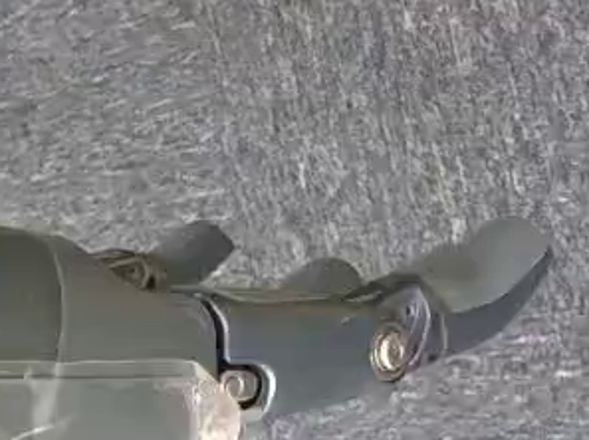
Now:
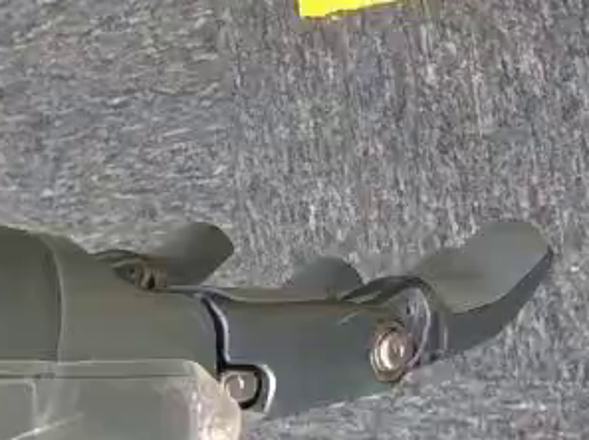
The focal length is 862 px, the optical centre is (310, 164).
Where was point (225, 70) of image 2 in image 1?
[203, 37]
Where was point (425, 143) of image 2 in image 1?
[407, 90]
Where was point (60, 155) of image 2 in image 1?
[46, 138]
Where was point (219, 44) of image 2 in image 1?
[195, 12]
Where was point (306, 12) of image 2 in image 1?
out of view
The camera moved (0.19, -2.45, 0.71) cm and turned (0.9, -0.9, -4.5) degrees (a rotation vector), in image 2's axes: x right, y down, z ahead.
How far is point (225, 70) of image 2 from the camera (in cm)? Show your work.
In image 1: (203, 37)
Lens distortion: small
With the camera's turn undone = (203, 37) rotated by (-0.9, 0.9, 4.5) degrees = (227, 44)
Parallax in y = 44 - 70 = -26 px
Pixels from centre = 44 - 164 = -120 px
Depth = (focal length * move down - pixels from centre * move ahead) / parallax = (862 * (-2.45) - (-120) * 0.71) / (-26) = (-2111.9 - (-85.2)) / (-26) = -2026.7 / (-26) = 78.0 cm
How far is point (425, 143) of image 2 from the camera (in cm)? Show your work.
In image 1: (407, 90)
Lens distortion: small
With the camera's turn undone = (407, 90) rotated by (-0.9, 0.9, 4.5) degrees = (426, 112)
Parallax in y = 112 - 143 = -31 px
Pixels from centre = 112 - 164 = -52 px
Depth = (focal length * move down - pixels from centre * move ahead) / parallax = (862 * (-2.45) - (-52) * 0.71) / (-31) = (-2111.9 - (-36.92)) / (-31) = -2074.98 / (-31) = 66.9 cm
